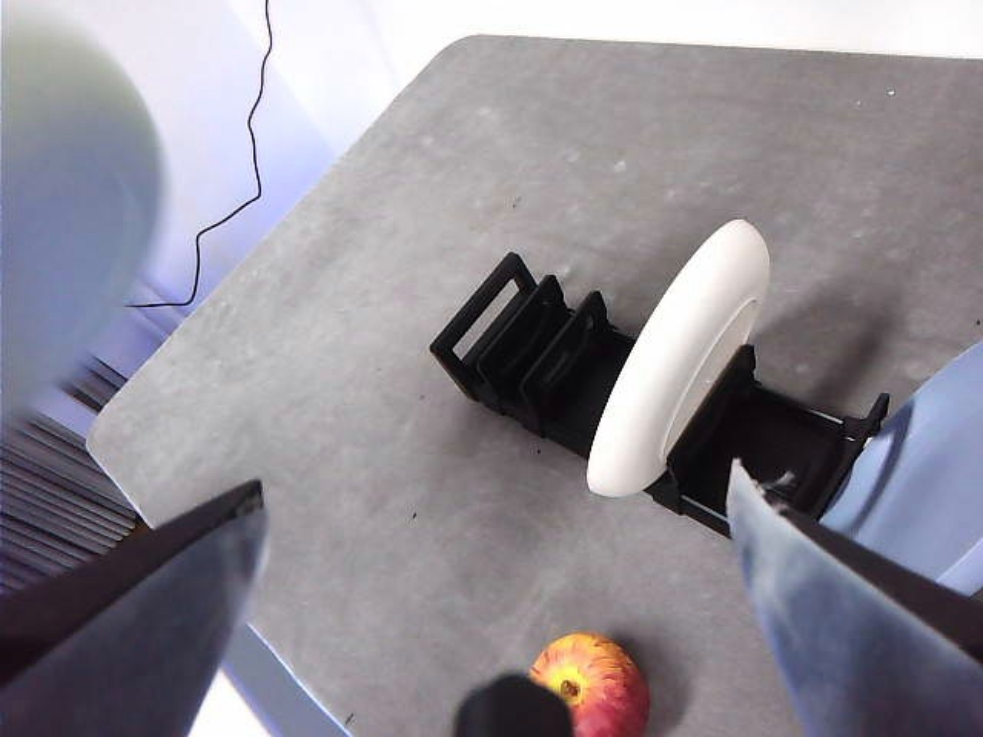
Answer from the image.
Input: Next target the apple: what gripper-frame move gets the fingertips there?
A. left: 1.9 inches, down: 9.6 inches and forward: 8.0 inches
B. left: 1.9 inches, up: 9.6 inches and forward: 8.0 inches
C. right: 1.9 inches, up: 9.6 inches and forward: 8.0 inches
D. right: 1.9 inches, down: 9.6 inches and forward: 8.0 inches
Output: D
